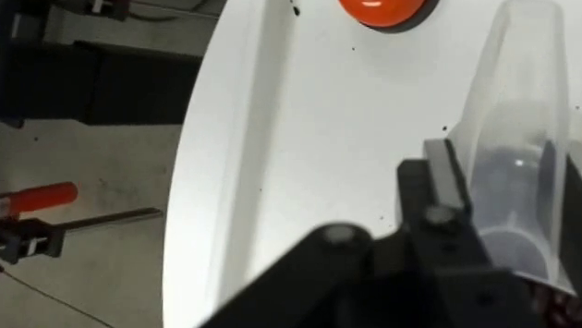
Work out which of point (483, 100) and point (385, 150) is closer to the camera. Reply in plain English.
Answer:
Point (483, 100) is closer.
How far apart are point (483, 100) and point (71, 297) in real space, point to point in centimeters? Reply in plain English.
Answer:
Somewhere around 175.5 cm.
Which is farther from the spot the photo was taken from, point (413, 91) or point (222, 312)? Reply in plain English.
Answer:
Point (413, 91) sits farther back.
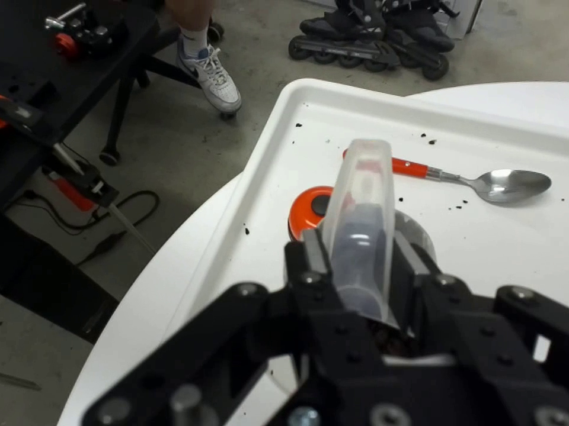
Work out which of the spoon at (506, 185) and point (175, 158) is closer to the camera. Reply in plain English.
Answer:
The spoon at (506, 185) is closer.
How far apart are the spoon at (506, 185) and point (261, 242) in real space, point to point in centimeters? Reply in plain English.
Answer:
Somewhere around 24.4 cm.
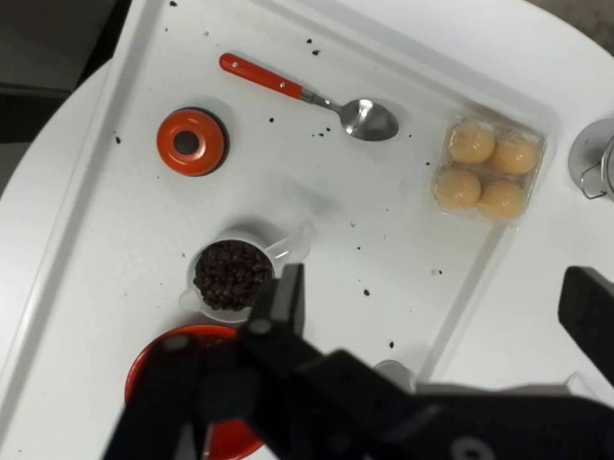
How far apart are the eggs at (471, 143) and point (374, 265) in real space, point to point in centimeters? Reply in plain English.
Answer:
Somewhere around 17.1 cm.
